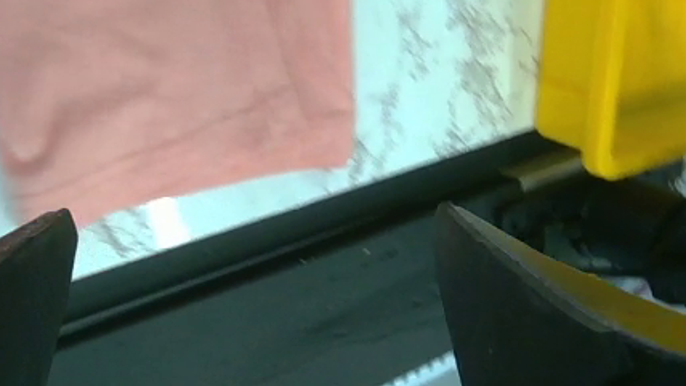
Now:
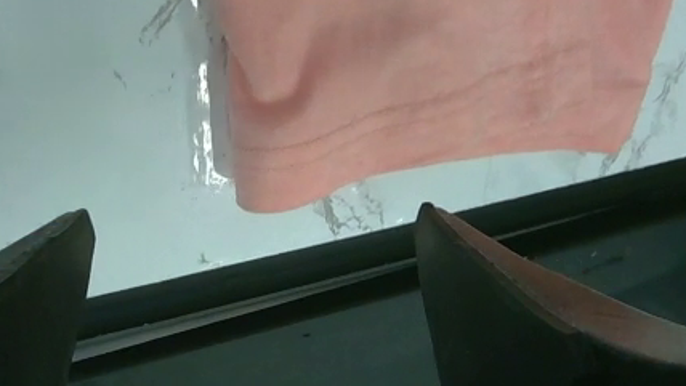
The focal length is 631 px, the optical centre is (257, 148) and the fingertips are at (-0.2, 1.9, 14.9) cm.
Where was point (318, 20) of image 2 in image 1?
[55, 97]
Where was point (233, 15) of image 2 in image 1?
out of view
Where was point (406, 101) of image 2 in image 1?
[141, 148]
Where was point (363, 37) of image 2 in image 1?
[93, 105]
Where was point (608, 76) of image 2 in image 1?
[316, 109]
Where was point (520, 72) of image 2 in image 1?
[239, 115]
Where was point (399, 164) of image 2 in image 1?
[150, 195]
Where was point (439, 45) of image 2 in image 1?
[161, 104]
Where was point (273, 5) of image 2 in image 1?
[18, 91]
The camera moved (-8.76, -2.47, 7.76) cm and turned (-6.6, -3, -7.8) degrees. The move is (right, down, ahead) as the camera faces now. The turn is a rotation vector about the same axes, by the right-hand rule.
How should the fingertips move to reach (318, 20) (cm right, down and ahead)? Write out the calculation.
Same point in image 1: (55, 97)
Lens distortion: small
Without the rotation = (55, 97) rotated by (6.6, 3, 7.8) degrees = (101, -1)
Shift in x = 101 - 318 = -217 px
Pixels from centre = 101 - 257 = -156 px
Depth = (focal length * move right - pixels from centre * move ahead) / shift = (631 * (-8.76) - (-156) * 7.76) / (-217) = (-5527.56 - (-1210.56)) / (-217) = -4317 / (-217) = 19.9 cm
Right of the camera = (x - centre x) * depth / focal length = (318 - 257) * 19.9 / 631 = 1.9 cm
Down from the camera = (y - centre y) * depth / focal length = (20 - 148) * 19.9 / 631 = -4.0 cm
From the fingertips = (right, down, depth) - fingertips = (1.9, -4.0, 19.9) - (-0.2, 1.9, 14.9) = (2.1, -5.9, 5.0) cm
Between the fingers? no
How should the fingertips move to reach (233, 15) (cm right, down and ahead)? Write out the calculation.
Same point in image 1: out of view, so can't triangulate
Depth by eye ≈ 19.0 cm
Right of the camera = (x - centre x) * depth / focal length = (233 - 257) * 19.0 / 631 = -0.7 cm
Down from the camera = (y - centre y) * depth / focal length = (15 - 148) * 19.0 / 631 = -4.0 cm
From the fingertips = (right, down, depth) - fingertips = (-0.7, -4.0, 19.0) - (-0.2, 1.9, 14.9) = (-0.5, -5.9, 4.1) cm
Between the fingers? no
